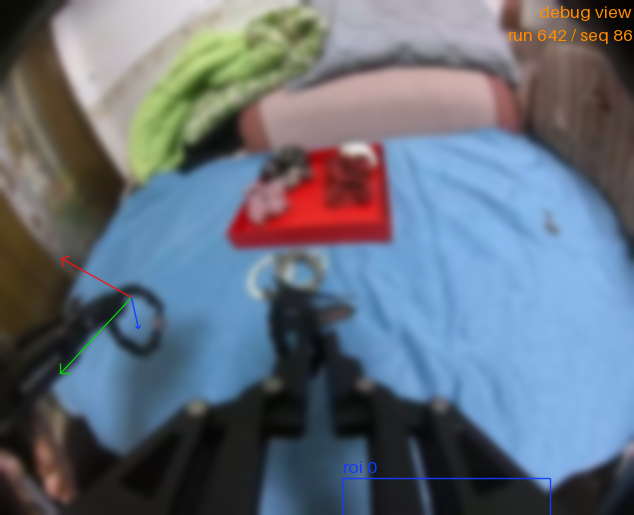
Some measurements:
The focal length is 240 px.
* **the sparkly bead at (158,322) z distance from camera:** 171 mm.
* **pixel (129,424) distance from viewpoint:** 210 mm.
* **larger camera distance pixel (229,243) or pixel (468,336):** Pixel (229,243).
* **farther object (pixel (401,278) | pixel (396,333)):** Pixel (401,278).
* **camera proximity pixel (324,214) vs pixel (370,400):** Pixel (370,400).
